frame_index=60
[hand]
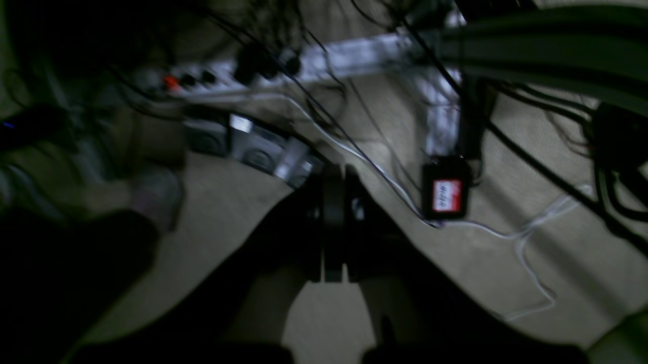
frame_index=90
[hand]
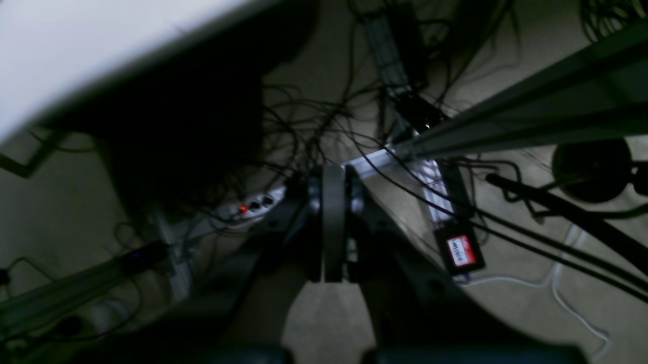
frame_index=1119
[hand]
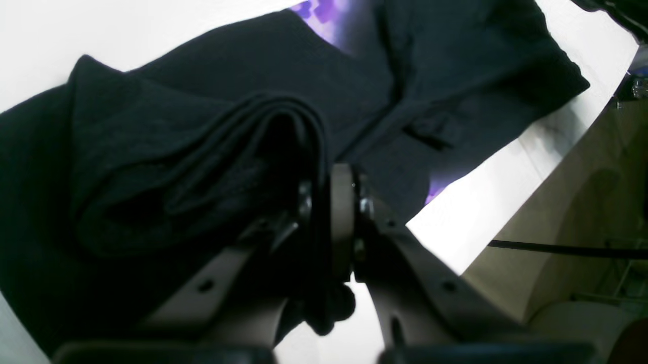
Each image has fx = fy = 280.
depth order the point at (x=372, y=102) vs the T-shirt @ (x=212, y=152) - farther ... the point at (x=372, y=102)
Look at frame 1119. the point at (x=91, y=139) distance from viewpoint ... 0.117 metres
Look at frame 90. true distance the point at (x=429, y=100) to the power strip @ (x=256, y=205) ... 0.558 metres
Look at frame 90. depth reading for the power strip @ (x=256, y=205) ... 0.782 metres
